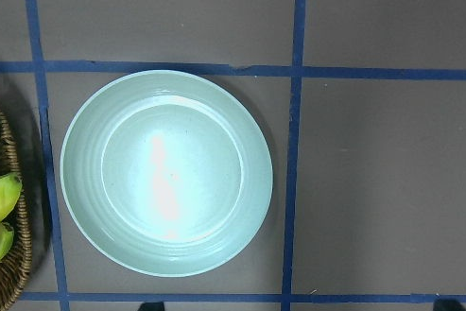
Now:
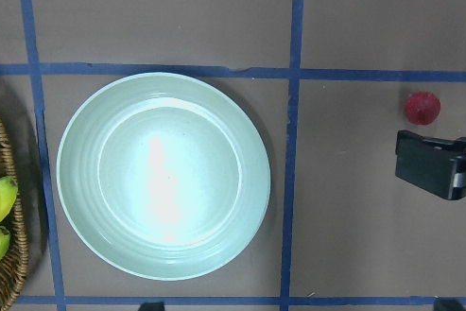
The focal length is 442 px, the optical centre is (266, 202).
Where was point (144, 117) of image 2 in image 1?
[147, 115]
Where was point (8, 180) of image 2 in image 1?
[12, 176]
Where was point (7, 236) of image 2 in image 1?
[10, 233]
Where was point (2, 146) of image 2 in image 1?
[6, 143]
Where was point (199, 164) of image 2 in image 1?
[202, 161]
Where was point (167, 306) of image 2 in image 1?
[169, 304]
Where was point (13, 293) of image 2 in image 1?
[17, 289]
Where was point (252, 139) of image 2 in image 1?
[254, 137]
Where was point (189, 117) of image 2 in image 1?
[192, 115]
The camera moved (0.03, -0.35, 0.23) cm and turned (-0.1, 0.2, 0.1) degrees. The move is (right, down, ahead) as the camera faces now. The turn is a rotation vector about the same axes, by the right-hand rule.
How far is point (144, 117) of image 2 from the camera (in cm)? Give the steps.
Same point in image 1: (147, 115)
Lens distortion: small
With the camera's turn undone = (147, 115) rotated by (0.1, -0.2, -0.1) degrees = (145, 114)
Disparity in y = 114 − 117 = -3 px, too small to triangulate
Depth ≈ 40.8 cm
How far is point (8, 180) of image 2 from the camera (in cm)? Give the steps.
Same point in image 1: (12, 176)
Lens distortion: small
With the camera's turn undone = (12, 176) rotated by (0.1, -0.2, -0.1) degrees = (10, 176)
Disparity in y = 176 − 180 = -4 px, too small to triangulate
Depth ≈ 37.6 cm
